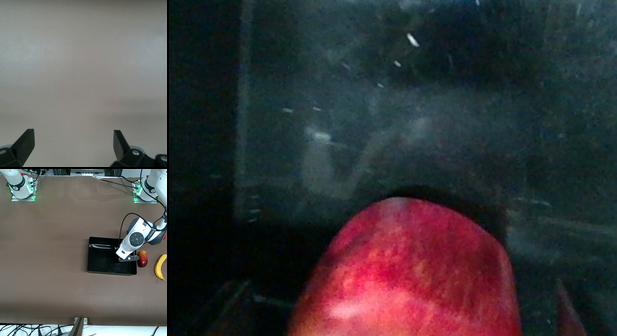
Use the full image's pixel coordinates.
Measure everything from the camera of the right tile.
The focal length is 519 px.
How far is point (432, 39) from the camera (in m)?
0.165
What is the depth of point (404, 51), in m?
0.166
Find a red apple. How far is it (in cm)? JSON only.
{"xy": [404, 311], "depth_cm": 13.5}
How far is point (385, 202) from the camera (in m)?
0.174
